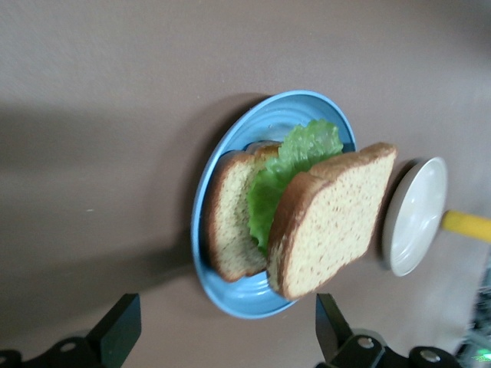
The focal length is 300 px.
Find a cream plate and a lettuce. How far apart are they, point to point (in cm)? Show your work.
Cream plate: pixel (414, 218), depth: about 53.1 cm
Lettuce: pixel (295, 165), depth: about 22.4 cm
Offset across the image: about 27.4 cm
Depth offset = 53.1 - 22.4 = 30.7 cm
Total distance = sqrt(offset across the image^2 + depth offset^2) = sqrt(27.4^2 + 30.7^2) = 41.1 cm
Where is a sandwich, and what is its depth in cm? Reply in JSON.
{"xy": [307, 218], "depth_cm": 19.6}
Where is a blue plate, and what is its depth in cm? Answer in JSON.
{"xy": [245, 296], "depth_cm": 26.5}
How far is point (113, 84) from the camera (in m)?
0.17
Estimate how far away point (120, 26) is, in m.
0.17
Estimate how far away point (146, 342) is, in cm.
22.5
